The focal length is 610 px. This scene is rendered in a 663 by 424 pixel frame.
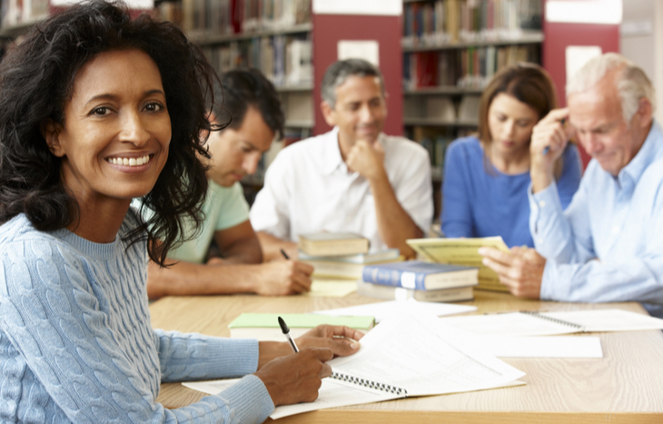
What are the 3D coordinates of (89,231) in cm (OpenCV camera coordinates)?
(-33, 3, 84)

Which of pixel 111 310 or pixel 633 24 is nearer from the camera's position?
pixel 111 310

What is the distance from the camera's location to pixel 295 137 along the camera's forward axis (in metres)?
4.73

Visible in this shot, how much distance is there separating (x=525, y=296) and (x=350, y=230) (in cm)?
110

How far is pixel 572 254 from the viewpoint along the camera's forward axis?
6.31 feet

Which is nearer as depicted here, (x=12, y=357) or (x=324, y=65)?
(x=12, y=357)

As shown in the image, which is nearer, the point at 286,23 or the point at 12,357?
the point at 12,357

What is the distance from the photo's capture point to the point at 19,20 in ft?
13.1

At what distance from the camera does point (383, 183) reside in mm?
2342

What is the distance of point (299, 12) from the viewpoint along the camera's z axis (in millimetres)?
4461

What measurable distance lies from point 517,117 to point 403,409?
1727mm

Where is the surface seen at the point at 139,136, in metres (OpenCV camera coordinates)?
(-0.25, -0.10, 0.81)

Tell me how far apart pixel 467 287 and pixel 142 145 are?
37.7 inches

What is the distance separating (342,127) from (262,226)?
1.73ft

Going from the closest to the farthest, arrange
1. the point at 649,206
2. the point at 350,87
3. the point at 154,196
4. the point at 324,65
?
the point at 154,196
the point at 649,206
the point at 350,87
the point at 324,65

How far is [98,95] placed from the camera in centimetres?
79

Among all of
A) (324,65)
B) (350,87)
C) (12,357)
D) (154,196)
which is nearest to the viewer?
(12,357)

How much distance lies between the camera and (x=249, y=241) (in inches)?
83.0

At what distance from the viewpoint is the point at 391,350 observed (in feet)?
3.41

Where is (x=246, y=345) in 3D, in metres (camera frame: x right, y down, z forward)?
(-0.15, 0.23, 1.07)

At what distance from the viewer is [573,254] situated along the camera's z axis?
1.93 metres

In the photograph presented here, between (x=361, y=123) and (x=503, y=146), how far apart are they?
0.57 metres

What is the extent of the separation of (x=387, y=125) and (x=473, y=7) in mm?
1240
